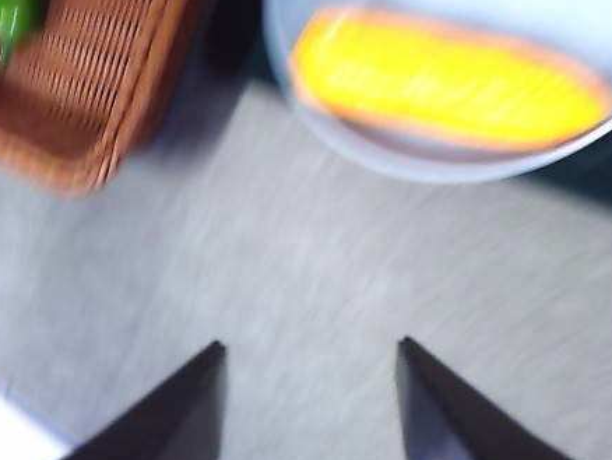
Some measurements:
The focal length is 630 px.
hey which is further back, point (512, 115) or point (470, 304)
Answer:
point (470, 304)
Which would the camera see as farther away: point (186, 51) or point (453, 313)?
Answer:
point (186, 51)
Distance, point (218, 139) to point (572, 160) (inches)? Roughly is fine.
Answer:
7 in
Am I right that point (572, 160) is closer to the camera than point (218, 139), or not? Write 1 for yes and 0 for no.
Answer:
1
